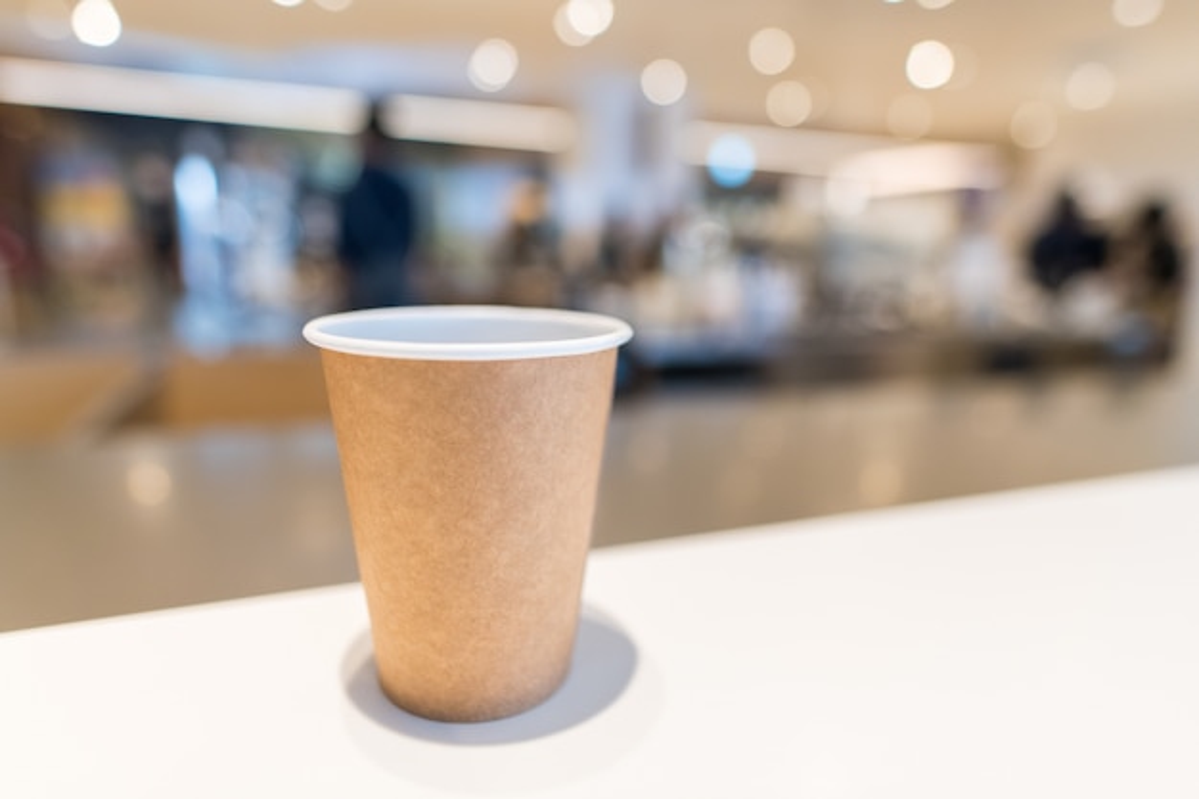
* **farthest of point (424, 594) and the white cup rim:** The white cup rim.
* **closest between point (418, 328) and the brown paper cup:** The brown paper cup.
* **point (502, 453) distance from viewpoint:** 19.8 centimeters.
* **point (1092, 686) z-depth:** 24.4 centimeters.
